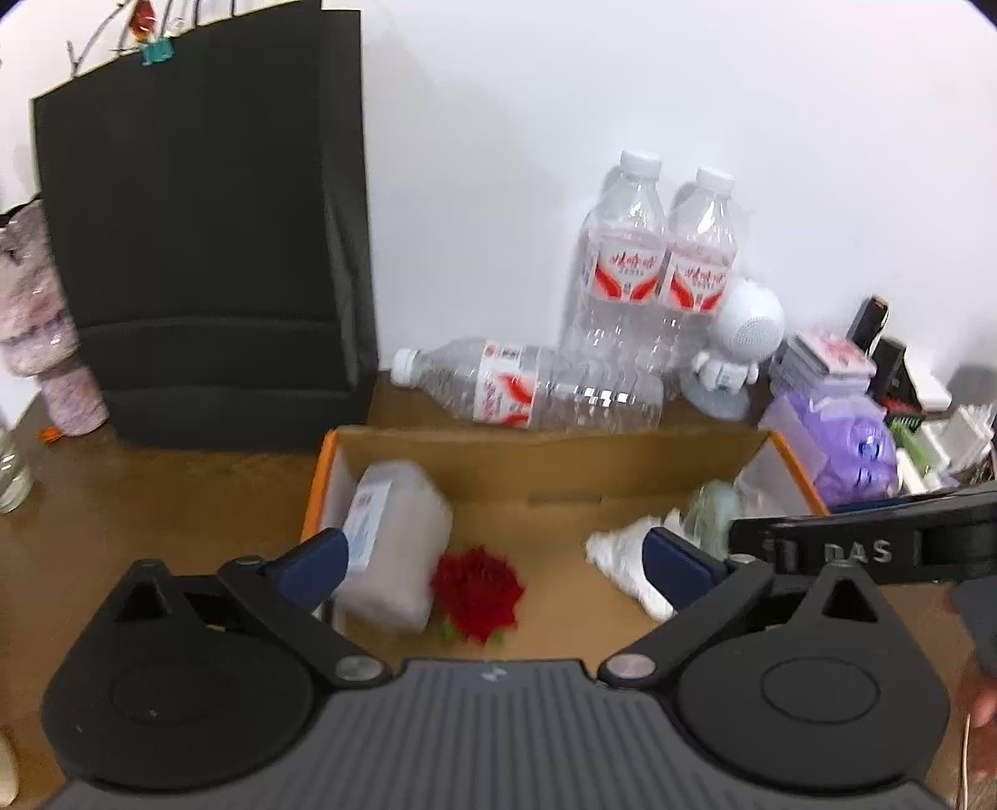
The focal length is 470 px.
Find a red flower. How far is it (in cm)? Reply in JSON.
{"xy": [477, 592], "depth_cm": 25.2}
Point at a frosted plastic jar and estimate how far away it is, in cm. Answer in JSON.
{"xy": [393, 543], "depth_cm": 23.7}
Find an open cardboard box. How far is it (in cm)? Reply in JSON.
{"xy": [549, 462], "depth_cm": 30.8}
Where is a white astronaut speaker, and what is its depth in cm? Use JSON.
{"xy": [742, 337], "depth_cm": 37.5}
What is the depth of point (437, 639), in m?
0.26
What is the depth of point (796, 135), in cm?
29.7
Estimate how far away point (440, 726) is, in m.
0.05
